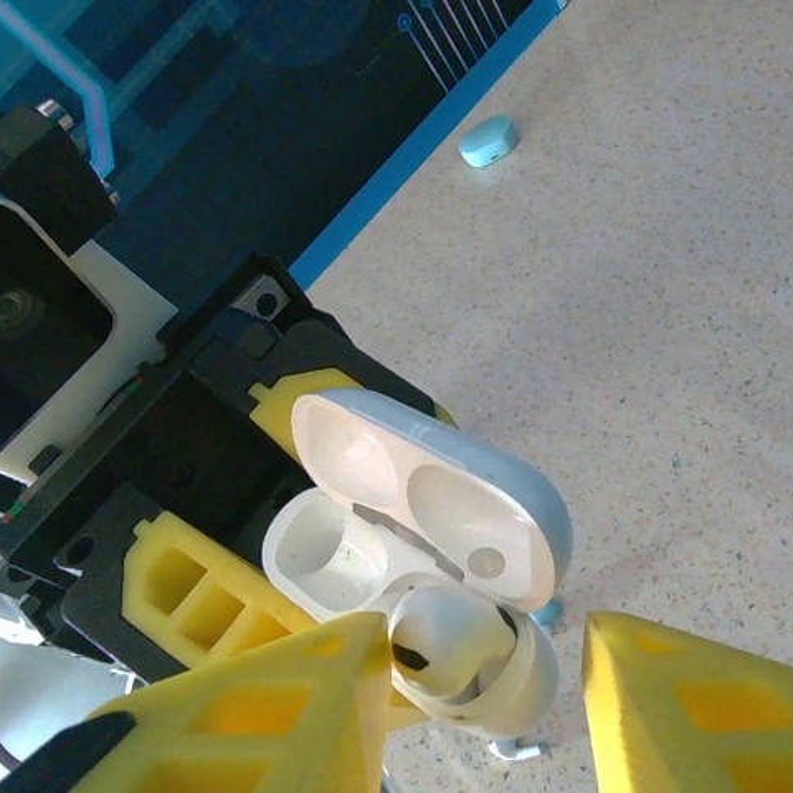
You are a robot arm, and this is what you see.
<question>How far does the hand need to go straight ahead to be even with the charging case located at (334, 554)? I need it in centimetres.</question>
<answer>2.9cm from the fingertips.</answer>
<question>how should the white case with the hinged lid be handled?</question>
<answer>gently, without straining the hinge</answer>
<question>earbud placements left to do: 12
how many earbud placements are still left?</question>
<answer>12 placements</answer>
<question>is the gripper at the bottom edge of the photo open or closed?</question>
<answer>it's open</answer>
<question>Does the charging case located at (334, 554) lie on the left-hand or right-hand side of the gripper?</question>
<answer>Left, no doubt.</answer>
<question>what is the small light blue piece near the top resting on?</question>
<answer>it's resting on the speckled pale surface.</answer>
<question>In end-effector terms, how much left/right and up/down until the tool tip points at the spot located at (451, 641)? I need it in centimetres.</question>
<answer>0.5cm to the left and 0.2cm up.</answer>
